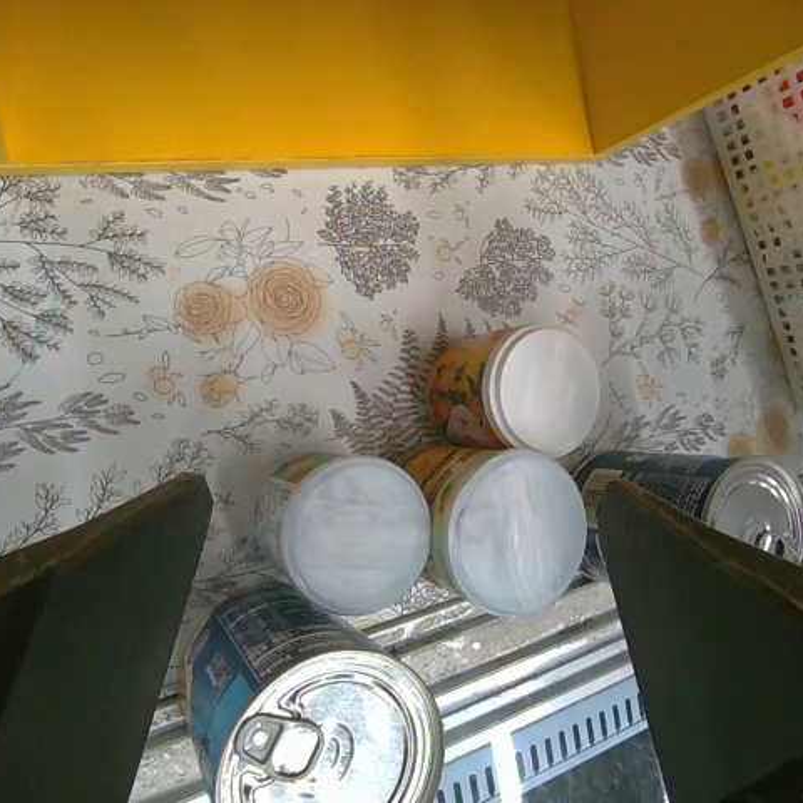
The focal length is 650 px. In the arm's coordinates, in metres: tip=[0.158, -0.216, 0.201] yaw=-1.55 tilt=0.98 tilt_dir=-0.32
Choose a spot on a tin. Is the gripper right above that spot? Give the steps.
Tin: at (301, 711)
Spot straight below the gripper: (229, 457)
Gap right in the picture: about 0.004 m
Gap up in the picture: about -0.084 m
Picture right, in the arm's axes = (cos(yaw), sin(yaw)) = (cos(-1.55), sin(-1.55)) = (0.021, -1.000)
Picture up, in the arm's axes = (-sin(yaw), cos(yaw)) = (1.000, 0.021)
Move = gap right * picture right + gap up * picture up = 0.004 * (0.021, -1.000) + (-0.084) * (1.000, 0.021) = (-0.084, -0.006) m
New position = tip + move = (0.158, -0.216) + (-0.084, -0.006) = (0.074, -0.222) m
Distance to move = sqrt((-0.084)^2 + (-0.006)^2) = 0.084 m
Lined up (within 0.02 m)? 0.084 >= 0.02, so no
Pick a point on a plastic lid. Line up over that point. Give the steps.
Plastic lid: at (358, 517)
Spot straight below the gripper: (229, 457)
Gap right in the picture: about 0.040 m
Gap up in the picture: about -0.024 m
Picture right, in the arm's axes = (cos(yaw), sin(yaw)) = (cos(-1.55), sin(-1.55)) = (0.021, -1.000)
Picture up, in the arm's axes = (-sin(yaw), cos(yaw)) = (1.000, 0.021)
Move = gap right * picture right + gap up * picture up = 0.040 * (0.021, -1.000) + (-0.024) * (1.000, 0.021) = (-0.023, -0.041) m
New position = tip + move = (0.158, -0.216) + (-0.023, -0.041) = (0.135, -0.257) m
Distance to move = sqrt((-0.023)^2 + (-0.041)^2) = 0.047 m
Lined up before moving (within 0.02 m)? 0.047 >= 0.02, so no
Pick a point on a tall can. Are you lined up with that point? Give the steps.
Tall can: at (748, 497)
Spot straight below the gripper: (229, 457)
Gap right in the picture: about 0.236 m
Gap up in the picture: about -0.021 m
Picture right, in the arm's axes = (cos(yaw), sin(yaw)) = (cos(-1.55), sin(-1.55)) = (0.021, -1.000)
Picture up, in the arm's axes = (-sin(yaw), cos(yaw)) = (1.000, 0.021)
Move = gap right * picture right + gap up * picture up = 0.236 * (0.021, -1.000) + (-0.021) * (1.000, 0.021) = (-0.016, -0.236) m
New position = tip + move = (0.158, -0.216) + (-0.016, -0.236) = (0.142, -0.452) m
Distance to move = sqrt((-0.016)^2 + (-0.236)^2) = 0.237 m
Lined up (within 0.02 m)? 0.237 >= 0.02, so no
